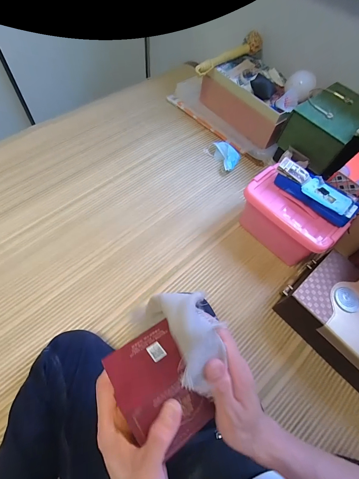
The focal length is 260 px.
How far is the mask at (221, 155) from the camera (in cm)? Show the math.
Opposite edges: (212, 143), (236, 166)
Actual size parallel to the image plane ≈ 12.0 cm
Apparent size = √((236 - 212)² + (166 - 143)²) = 33 px
Distance from the camera = focal length × actual size / apparent size = 260 × 12.0 / 33 = 94.5 cm
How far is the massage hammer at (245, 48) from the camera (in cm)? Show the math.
Opposite edges: (199, 75), (261, 36)
Actual size parallel to the image plane ≈ 26.1 cm
Apparent size = √((261 - 199)² + (75 - 36)²) = 73 px
Distance from the camera = focal length × actual size / apparent size = 260 × 26.1 / 73 = 93.0 cm
